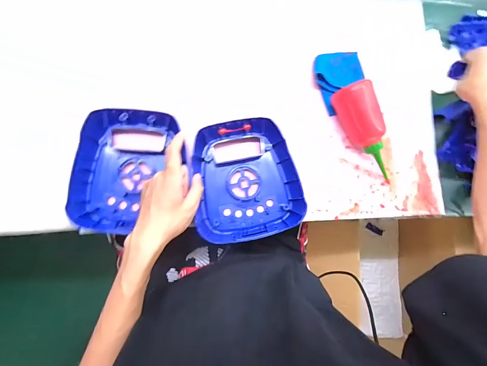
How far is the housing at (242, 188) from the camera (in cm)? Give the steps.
Endpoints: (248, 118), (248, 241)
Real size ≈ 19.4 cm
Apparent size = 241 - 118 = 123 px
Focal length ≈ 270 px
Distance from the camera = focal length * real size / apparent size = 270 * 19.4 / 123 = 42.6 cm
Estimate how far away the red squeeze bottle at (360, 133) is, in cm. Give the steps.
Endpoints: (354, 82), (388, 182)
Real size ≈ 17.4 cm
Apparent size = sqrt((388 - 354)^2 + (182 - 82)^2) = 106 px
Distance from the camera = focal length * real size / apparent size = 270 * 17.4 / 106 = 44.3 cm
